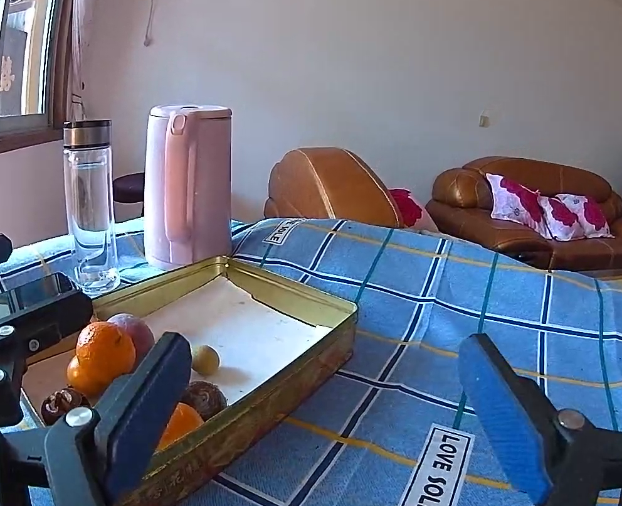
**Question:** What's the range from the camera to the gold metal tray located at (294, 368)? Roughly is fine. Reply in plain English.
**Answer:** Somewhere near 27 centimeters.

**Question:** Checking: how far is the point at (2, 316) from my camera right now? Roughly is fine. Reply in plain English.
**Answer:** About 11 centimeters.

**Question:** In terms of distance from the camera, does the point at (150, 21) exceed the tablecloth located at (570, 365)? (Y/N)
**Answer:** Y

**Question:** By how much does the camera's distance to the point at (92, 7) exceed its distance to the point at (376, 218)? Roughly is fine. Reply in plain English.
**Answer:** Something like 32 centimeters.

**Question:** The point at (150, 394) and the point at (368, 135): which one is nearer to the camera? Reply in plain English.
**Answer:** That's the point at (150, 394).

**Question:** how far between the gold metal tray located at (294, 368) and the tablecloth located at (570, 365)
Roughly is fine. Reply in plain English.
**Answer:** Around 30 centimeters.

